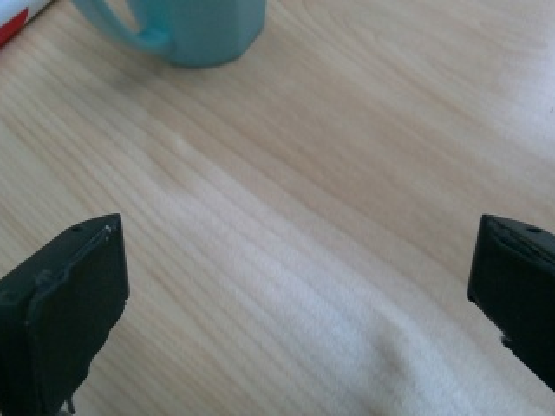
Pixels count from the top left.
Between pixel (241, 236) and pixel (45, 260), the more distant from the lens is pixel (241, 236).
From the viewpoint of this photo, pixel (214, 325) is 14.1 centimetres away.
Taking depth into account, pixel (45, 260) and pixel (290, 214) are 10.8 centimetres apart.
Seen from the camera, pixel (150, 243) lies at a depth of 15.7 centimetres.
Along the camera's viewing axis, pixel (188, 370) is 13.3 centimetres out.
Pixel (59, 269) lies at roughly 6.3 centimetres from the camera.
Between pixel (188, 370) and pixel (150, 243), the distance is 5.4 centimetres.
